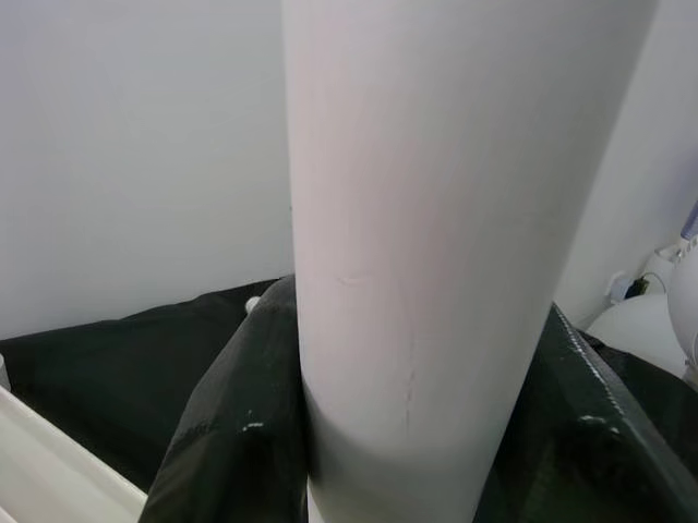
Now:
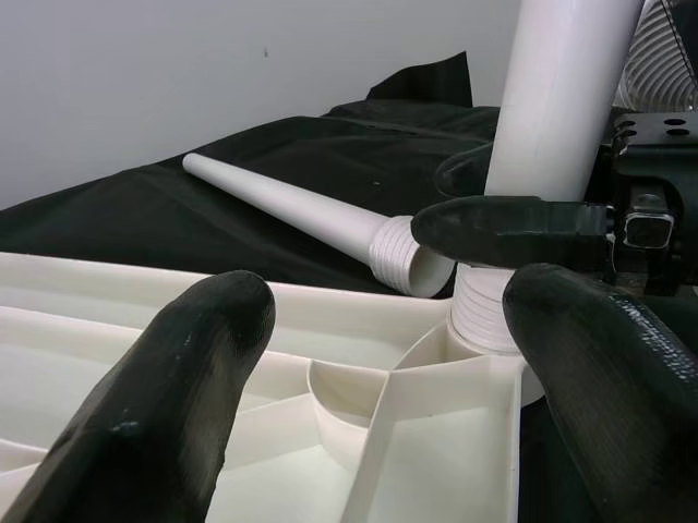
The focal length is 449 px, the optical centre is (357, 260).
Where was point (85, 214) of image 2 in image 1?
[129, 370]
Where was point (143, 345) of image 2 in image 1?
on the gripper
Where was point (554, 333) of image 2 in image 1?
on the gripper
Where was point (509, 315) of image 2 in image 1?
on the gripper
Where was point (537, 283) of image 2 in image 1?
on the gripper
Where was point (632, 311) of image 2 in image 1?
on the gripper
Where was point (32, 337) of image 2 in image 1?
out of view
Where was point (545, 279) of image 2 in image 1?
on the gripper
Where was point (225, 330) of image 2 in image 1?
on the gripper
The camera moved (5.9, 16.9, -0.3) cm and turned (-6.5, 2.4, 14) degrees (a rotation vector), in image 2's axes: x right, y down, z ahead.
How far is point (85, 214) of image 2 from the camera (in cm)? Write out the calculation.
Same point in image 1: (129, 370)
Lens distortion: small
With the camera's turn undone = (129, 370) rotated by (6.5, -2.4, -14) degrees = (139, 373)
Shift in y = 373 - 214 = 159 px
Pixels from centre = 373 - 260 = 113 px
Depth = (focal length * move down - pixels from centre * move ahead) / shift = (449 * 16.9 - 113 * (-0.3)) / 159 = (7588.1 - (-33.9)) / 159 = 7622 / 159 = 47.9 cm
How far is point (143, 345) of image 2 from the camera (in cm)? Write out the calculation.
Same point in image 1: it moves with the camera, so can't triangulate
Depth by eye ~ 6.6 cm
